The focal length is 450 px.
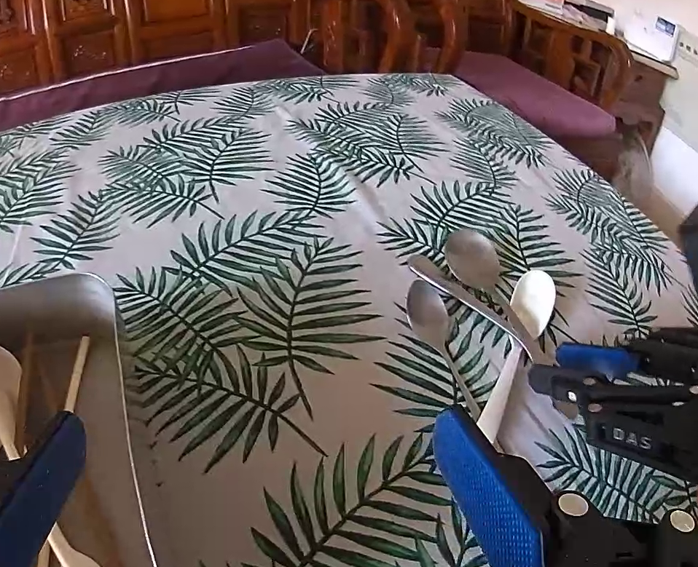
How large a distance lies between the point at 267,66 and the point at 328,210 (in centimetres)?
75.8

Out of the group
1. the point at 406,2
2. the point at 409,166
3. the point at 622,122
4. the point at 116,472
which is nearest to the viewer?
the point at 116,472

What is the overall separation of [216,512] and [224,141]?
1.209 feet

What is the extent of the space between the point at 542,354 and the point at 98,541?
0.924 feet

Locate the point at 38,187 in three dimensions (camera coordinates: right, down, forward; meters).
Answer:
(-0.295, -0.097, 0.351)

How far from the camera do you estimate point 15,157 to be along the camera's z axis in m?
0.390

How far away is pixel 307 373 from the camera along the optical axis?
24.8cm

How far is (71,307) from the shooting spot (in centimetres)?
21.3

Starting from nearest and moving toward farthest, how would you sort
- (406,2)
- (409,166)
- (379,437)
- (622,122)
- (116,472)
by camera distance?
(116,472) < (379,437) < (409,166) < (406,2) < (622,122)

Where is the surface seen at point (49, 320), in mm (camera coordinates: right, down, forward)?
(-167, 21, 211)

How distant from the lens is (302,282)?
298mm

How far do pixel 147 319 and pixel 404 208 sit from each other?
9.07 inches

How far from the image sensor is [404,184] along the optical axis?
40.9cm

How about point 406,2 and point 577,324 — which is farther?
point 406,2

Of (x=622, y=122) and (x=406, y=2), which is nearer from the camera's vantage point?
(x=406, y=2)

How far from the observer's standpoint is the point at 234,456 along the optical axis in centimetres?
20.6

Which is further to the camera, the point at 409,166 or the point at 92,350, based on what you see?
the point at 409,166

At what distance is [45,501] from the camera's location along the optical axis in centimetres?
7.3

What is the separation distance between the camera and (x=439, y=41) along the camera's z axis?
2.717ft

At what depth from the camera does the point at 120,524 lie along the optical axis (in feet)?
0.549

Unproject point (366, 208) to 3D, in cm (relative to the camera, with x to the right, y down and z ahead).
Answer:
(1.6, -6.2, 37.1)

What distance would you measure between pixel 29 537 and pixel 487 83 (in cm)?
114.1

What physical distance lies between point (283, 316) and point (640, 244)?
1.269ft
